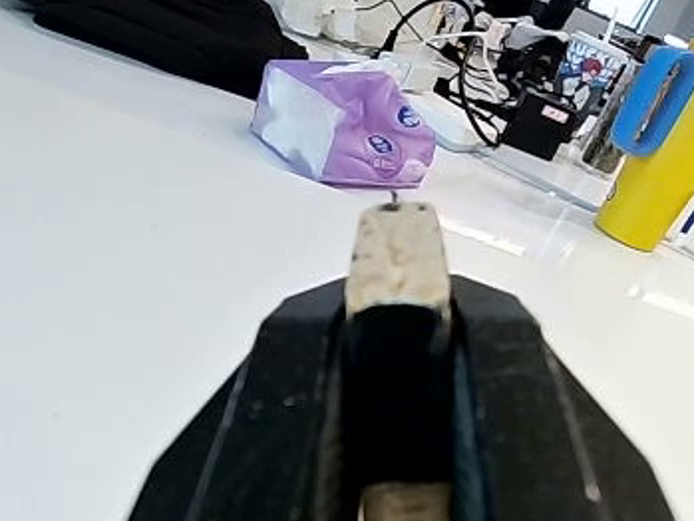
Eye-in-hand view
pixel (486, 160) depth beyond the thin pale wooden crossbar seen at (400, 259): 60.3 centimetres
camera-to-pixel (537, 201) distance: 61.6 centimetres
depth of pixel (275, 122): 47.0 centimetres
